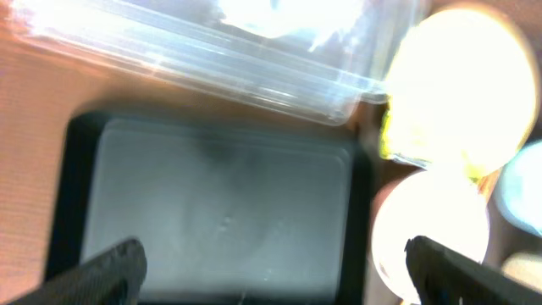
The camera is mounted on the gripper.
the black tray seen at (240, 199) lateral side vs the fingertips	left
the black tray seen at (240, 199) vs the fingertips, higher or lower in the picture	higher
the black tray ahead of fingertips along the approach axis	15.5 cm
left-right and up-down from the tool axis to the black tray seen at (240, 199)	left: 3.2 cm, down: 9.0 cm
